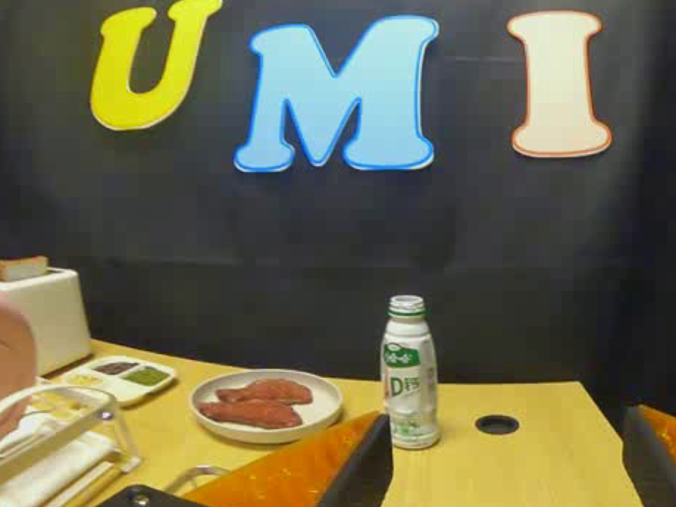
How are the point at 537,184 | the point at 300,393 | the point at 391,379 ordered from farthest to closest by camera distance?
the point at 537,184
the point at 300,393
the point at 391,379

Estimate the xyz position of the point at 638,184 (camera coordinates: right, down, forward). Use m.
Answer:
(0.478, -0.129, 0.659)

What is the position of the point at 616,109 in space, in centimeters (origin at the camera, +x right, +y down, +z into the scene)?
(44.3, -27.8, 66.1)

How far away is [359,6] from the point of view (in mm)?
770

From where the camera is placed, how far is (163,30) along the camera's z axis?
2.861ft

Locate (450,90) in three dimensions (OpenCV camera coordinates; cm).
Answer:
(17.1, -30.8, 73.6)

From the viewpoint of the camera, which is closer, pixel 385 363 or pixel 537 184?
pixel 385 363

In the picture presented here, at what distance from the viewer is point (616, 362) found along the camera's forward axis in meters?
0.686

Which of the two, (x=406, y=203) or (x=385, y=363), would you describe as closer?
(x=385, y=363)

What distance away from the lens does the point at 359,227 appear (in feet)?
2.578

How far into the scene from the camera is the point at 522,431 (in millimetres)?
478

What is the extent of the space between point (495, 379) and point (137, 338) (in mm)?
685

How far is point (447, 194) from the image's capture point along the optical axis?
745 mm

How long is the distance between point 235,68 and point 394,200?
0.418 metres

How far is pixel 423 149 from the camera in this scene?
751 millimetres

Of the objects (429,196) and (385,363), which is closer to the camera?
(385,363)

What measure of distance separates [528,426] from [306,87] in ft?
2.268

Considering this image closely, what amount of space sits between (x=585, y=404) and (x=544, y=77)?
593 millimetres

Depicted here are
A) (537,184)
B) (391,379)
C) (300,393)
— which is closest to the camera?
(391,379)

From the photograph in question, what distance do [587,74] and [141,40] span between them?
2.957 feet

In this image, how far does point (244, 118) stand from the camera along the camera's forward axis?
0.829m

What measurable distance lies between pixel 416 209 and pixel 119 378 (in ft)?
1.863

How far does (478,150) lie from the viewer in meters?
0.729
